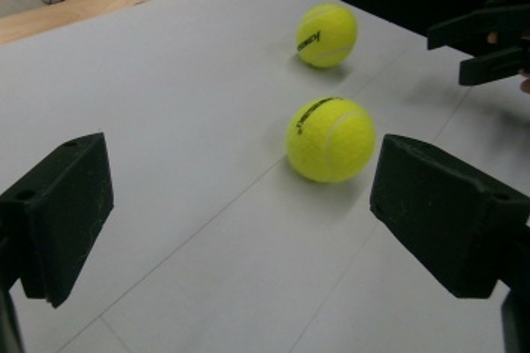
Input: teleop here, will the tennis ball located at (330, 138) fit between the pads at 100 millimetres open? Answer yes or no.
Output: Yes
